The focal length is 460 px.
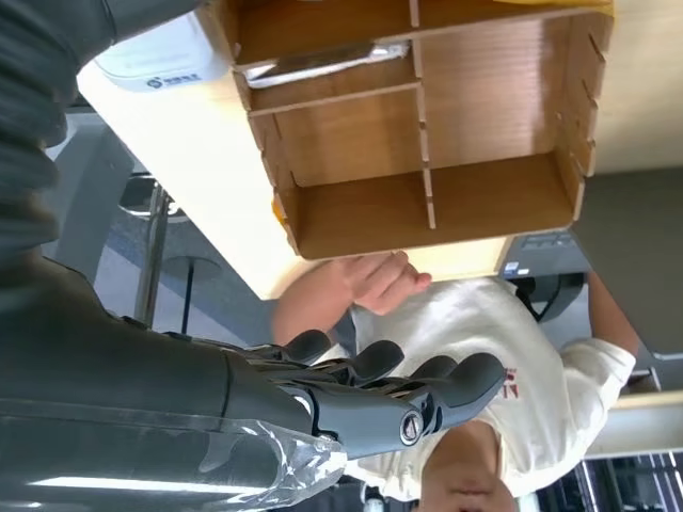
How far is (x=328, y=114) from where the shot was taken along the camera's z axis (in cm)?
30.6

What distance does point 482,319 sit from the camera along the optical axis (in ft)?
2.784

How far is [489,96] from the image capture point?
0.293 m

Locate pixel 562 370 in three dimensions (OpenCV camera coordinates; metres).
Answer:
(0.416, 0.216, 0.837)

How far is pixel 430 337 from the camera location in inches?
32.70

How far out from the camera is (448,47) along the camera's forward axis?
27.2cm

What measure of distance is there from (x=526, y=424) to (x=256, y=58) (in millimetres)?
756

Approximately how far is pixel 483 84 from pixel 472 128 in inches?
1.21

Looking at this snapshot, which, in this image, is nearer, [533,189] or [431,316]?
[533,189]

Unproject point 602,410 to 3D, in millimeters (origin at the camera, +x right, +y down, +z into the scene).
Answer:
(480, 284, 813)

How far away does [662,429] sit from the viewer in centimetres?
254.1

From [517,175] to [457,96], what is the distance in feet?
0.232

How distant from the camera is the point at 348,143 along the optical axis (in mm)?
320

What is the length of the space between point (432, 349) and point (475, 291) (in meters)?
0.141

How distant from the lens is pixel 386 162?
32.9 cm

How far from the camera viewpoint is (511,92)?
0.955 feet

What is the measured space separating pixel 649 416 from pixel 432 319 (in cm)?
253.1

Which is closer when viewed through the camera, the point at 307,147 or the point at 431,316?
the point at 307,147

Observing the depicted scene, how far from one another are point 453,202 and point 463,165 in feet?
0.104

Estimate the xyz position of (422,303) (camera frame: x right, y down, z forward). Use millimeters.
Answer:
(152, 89, 854)

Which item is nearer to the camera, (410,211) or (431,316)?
(410,211)
